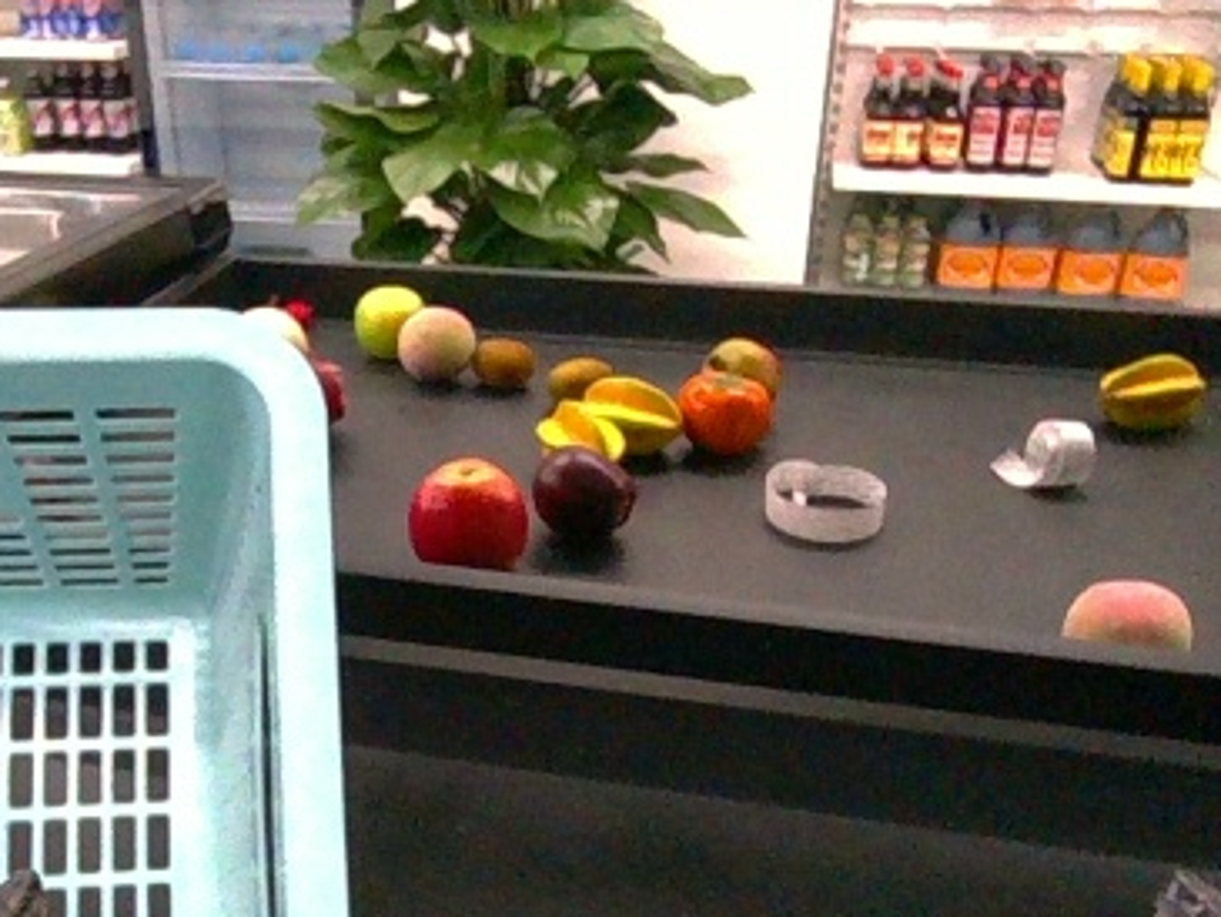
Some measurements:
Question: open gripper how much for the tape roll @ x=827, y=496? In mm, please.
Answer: 99 millimeters

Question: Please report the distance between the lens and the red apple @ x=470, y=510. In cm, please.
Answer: 103.6 centimeters

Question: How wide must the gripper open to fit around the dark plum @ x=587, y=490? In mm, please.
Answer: 86 millimeters

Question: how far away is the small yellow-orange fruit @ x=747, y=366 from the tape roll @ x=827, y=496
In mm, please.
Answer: 205 millimeters

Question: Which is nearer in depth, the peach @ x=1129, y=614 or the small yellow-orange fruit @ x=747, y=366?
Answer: the peach

